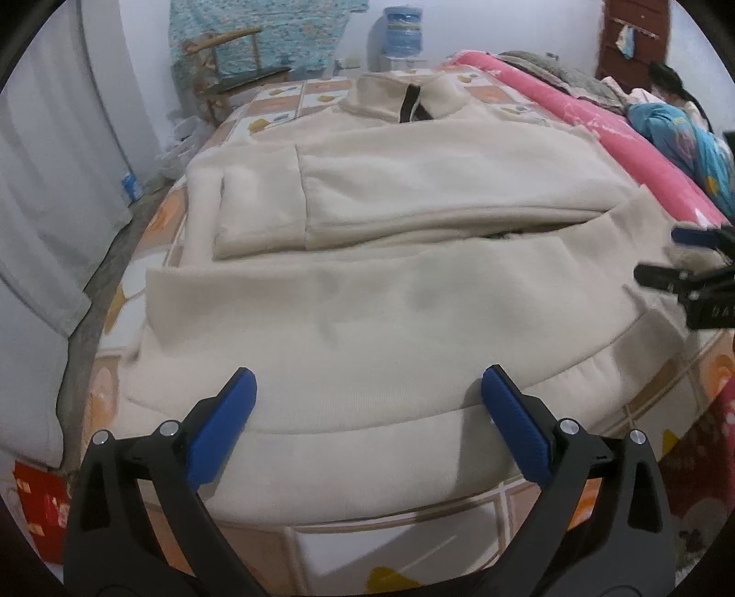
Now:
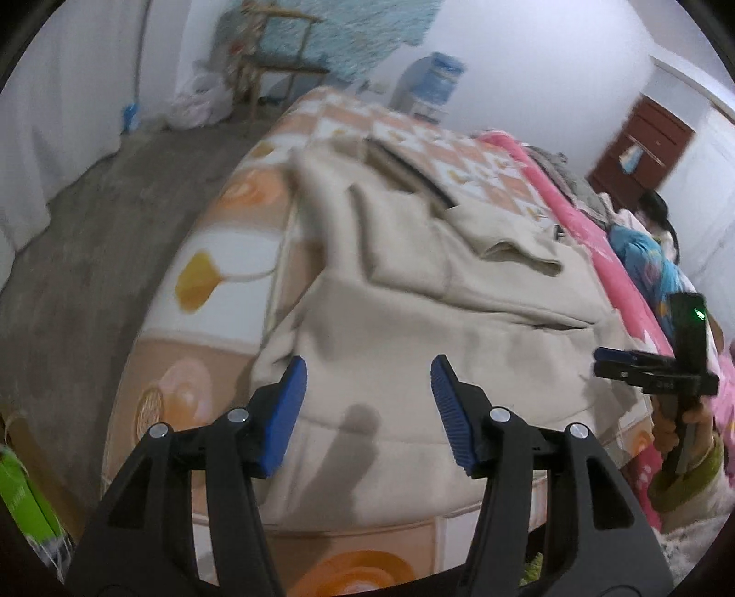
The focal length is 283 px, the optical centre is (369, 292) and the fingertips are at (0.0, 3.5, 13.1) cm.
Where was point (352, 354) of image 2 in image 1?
[180, 338]
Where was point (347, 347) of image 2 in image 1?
[170, 333]
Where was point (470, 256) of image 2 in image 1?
[348, 181]
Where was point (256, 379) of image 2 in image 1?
[119, 374]
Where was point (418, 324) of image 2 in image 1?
[243, 287]
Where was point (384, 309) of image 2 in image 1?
[200, 285]
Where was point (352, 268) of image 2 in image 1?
[202, 253]
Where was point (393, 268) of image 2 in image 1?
[231, 237]
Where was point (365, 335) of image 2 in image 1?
[186, 316]
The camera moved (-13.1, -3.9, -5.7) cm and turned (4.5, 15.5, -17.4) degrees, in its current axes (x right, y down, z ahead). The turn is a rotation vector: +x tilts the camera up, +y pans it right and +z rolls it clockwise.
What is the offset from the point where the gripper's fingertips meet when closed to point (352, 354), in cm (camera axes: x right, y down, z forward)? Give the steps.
Same point in image 1: (180, 338)
Lens distortion: too large to triangulate
Depth ≈ 16.4 cm
Right of the camera = (x − centre x) × depth / focal length = (352 − 369) × 16.4 / 283 = -1.0 cm
Down from the camera = (y − centre y) × depth / focal length = (354 − 292) × 16.4 / 283 = 3.6 cm
From the fingertips = (right, down, depth) − fingertips = (-1.0, 3.6, 16.4) − (0.0, 3.5, 13.1) = (-1.0, 0.1, 3.3) cm
Would closing now pinch that exact spot? no
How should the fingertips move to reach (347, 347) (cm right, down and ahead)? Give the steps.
Same point in image 1: (170, 333)
Lens distortion: too large to triangulate
Depth ≈ 16.5 cm
Right of the camera = (x − centre x) × depth / focal length = (347 − 369) × 16.5 / 283 = -1.3 cm
Down from the camera = (y − centre y) × depth / focal length = (347 − 292) × 16.5 / 283 = 3.2 cm
From the fingertips = (right, down, depth) − fingertips = (-1.3, 3.2, 16.5) − (0.0, 3.5, 13.1) = (-1.3, -0.3, 3.4) cm
Would closing now pinch that exact spot? no
